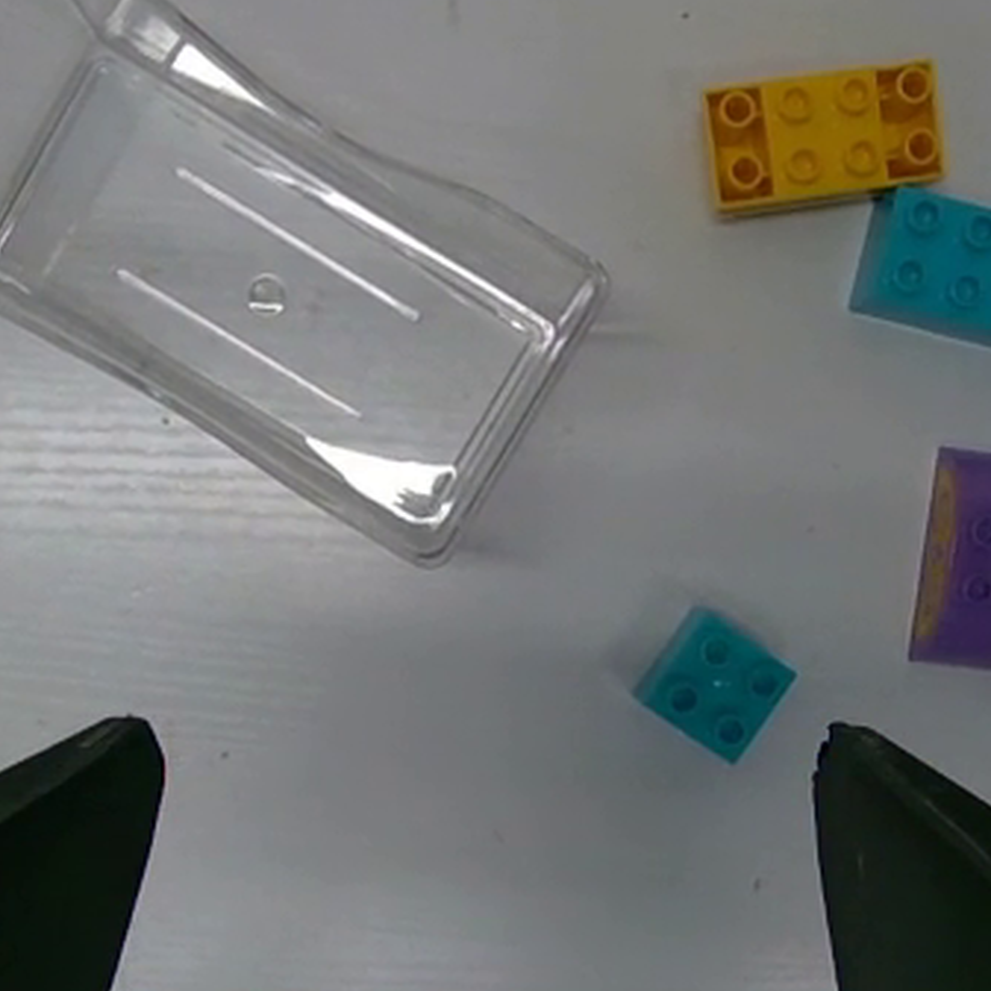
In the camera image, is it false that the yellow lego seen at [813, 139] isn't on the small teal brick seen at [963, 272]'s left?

yes

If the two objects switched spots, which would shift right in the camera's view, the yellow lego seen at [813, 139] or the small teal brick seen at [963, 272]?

the yellow lego

